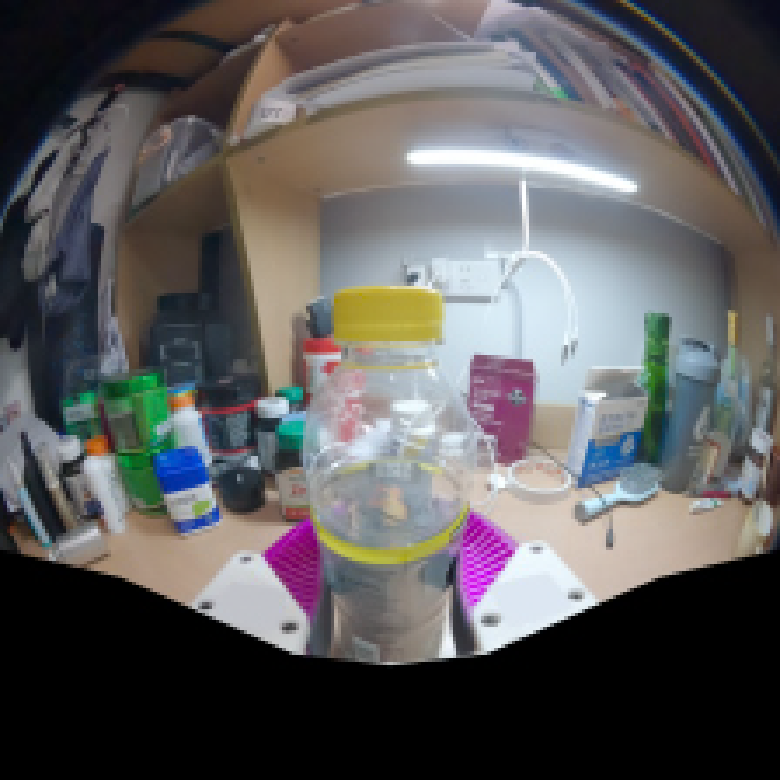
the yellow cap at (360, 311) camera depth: 0.080 meters.
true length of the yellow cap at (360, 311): 0.029 meters.
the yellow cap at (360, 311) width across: 0.014 meters.
